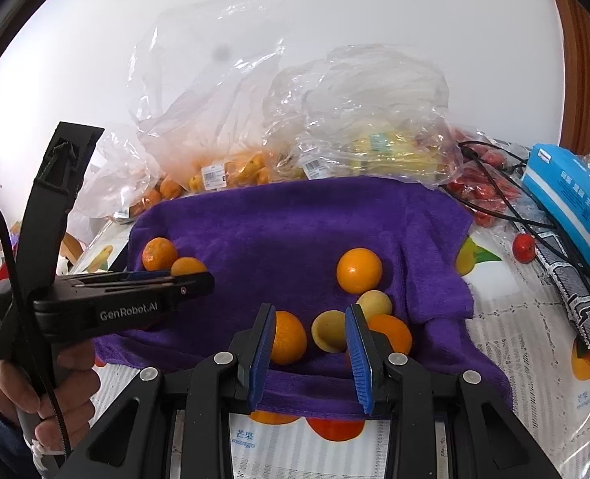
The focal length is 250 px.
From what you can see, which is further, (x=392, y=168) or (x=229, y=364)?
(x=392, y=168)

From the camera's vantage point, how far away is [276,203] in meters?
0.280

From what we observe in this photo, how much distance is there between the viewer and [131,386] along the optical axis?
55 mm

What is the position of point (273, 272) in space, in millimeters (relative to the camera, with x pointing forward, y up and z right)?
(222, -29, -19)

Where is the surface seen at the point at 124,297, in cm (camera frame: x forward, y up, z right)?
(9.7, -2.7, -8.1)

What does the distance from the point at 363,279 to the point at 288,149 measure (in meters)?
0.185

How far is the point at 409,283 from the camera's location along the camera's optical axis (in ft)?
0.528

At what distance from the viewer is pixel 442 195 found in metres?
0.214

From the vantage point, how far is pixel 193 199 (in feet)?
1.004

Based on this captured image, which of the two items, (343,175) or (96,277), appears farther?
(343,175)

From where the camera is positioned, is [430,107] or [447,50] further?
[447,50]

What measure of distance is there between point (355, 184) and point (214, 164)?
0.220 meters

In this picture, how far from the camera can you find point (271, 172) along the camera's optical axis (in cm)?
31.7

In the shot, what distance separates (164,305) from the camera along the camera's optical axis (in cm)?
11.7

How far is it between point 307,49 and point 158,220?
1.116 ft

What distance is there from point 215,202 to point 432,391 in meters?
0.293

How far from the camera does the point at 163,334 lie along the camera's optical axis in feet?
0.633

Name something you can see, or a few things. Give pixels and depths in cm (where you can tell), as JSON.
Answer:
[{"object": "loose red fruit", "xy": [524, 247], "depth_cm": 15.6}, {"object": "tablecloth", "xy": [510, 337], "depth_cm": 12.0}, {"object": "blue packet", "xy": [579, 210]}, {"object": "yellow fruit", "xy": [329, 331], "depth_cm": 14.6}]
